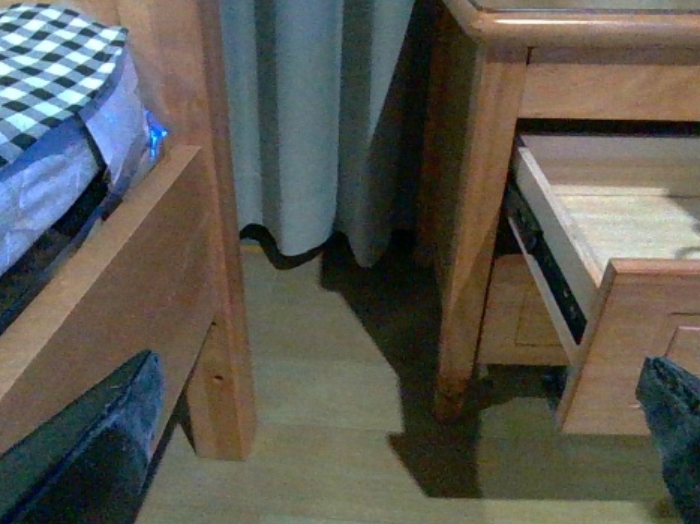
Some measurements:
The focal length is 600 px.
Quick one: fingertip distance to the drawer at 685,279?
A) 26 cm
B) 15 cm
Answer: A
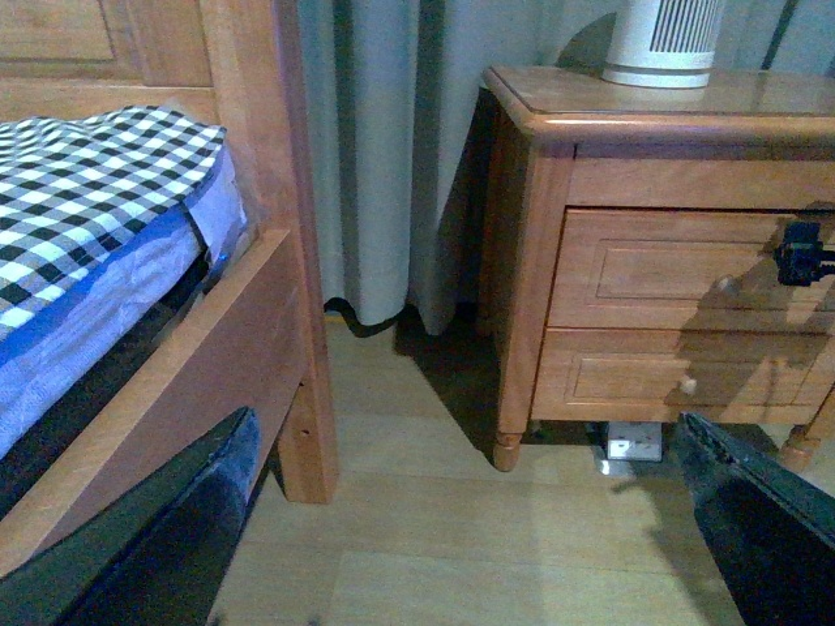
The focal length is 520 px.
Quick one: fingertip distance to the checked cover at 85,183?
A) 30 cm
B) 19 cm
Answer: A
